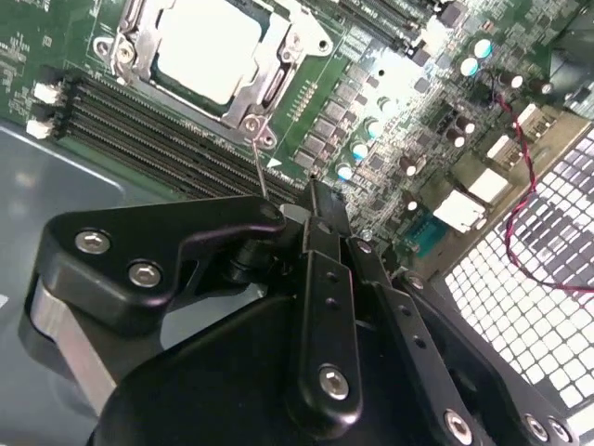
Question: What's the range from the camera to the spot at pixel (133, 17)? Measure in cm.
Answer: Close to 17.1 cm.

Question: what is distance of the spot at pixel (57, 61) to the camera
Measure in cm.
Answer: I'd say 18.8 cm.

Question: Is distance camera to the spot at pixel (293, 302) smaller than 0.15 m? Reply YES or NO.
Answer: YES

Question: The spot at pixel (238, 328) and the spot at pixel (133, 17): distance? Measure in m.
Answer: 0.166 m

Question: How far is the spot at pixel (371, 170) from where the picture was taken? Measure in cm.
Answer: That's 21.4 cm.

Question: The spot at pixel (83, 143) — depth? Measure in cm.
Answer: Looks like 20.6 cm.

